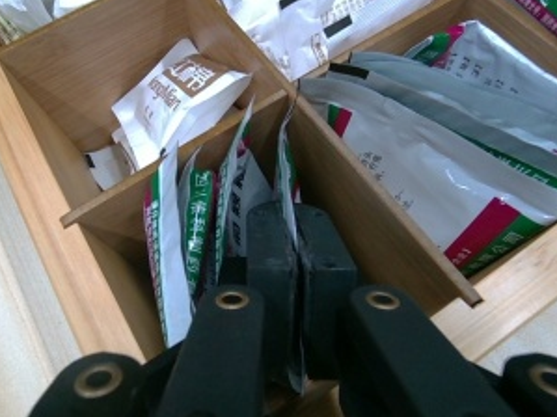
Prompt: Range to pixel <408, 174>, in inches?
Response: Looks like 4.7 in.

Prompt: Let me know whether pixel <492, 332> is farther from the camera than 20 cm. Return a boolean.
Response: False

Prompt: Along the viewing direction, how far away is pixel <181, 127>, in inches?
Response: Roughly 5.1 in.

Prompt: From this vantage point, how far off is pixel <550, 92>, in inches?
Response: Maybe 4.5 in.

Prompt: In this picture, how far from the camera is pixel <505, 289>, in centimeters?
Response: 9.3 cm or so.

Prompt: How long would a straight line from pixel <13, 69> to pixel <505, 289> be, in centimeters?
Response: That's roughly 15.8 cm.

